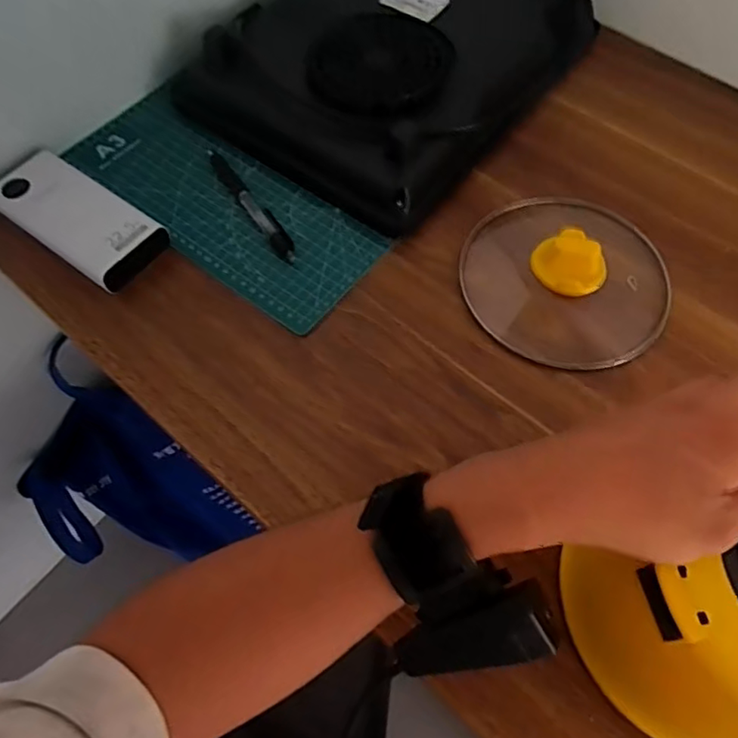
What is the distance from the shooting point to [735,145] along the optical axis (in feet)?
1.82

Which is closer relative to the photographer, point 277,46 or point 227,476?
point 227,476

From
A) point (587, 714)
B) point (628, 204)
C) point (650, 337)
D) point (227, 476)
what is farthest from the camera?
point (628, 204)

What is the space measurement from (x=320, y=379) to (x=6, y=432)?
569mm

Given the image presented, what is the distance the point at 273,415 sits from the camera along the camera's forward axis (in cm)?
41.7

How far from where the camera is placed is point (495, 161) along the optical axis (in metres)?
0.53

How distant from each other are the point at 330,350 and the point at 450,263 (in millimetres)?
125

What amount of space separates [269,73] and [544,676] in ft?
1.65

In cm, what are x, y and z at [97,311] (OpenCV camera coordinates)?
(-20.4, -4.3, 44.8)

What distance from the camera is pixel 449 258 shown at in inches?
19.00

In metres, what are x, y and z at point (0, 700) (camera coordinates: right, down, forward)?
(-0.154, 0.138, 0.249)

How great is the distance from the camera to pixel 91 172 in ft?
1.67

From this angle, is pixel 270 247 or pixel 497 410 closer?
pixel 497 410

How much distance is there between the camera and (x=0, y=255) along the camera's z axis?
46.6 centimetres

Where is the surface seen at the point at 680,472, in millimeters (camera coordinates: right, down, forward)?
(128, 43, 244)

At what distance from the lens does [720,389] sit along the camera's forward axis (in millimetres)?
285

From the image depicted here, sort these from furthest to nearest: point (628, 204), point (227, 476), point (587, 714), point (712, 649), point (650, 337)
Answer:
point (628, 204)
point (650, 337)
point (227, 476)
point (587, 714)
point (712, 649)

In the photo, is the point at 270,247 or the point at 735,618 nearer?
the point at 735,618

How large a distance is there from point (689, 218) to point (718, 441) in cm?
32.2

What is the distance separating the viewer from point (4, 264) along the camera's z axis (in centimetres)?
46.4

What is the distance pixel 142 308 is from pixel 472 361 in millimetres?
255

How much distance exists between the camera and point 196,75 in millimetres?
549

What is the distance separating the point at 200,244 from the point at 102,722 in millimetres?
351
